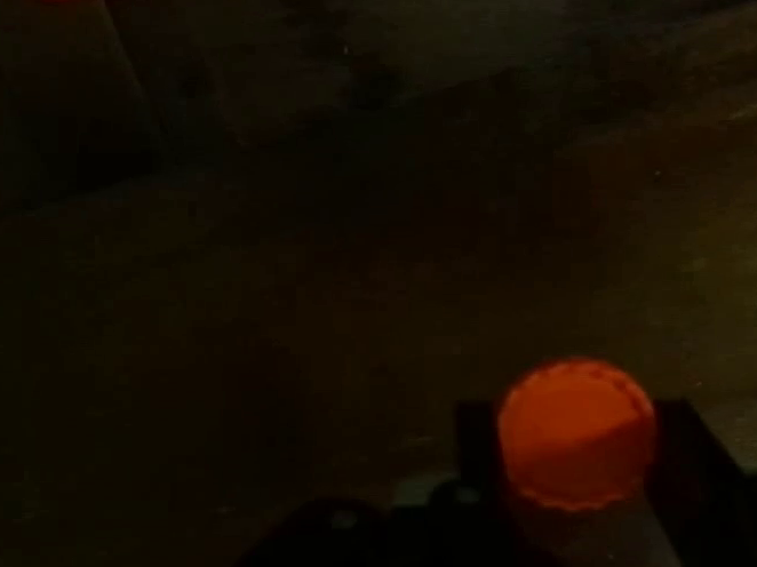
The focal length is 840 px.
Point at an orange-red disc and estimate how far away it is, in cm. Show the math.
Location: (574, 421)
Edges: (576, 359), (576, 510)
Size in pixels = 510 - 359 = 151 px
Actual size ≈ 3.0 cm
Depth = focal length × actual size / size in pixels = 840 × 3.0 / 151 = 16.7 cm
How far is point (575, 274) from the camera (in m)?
0.344
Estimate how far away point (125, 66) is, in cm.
45.7
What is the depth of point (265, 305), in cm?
34.5
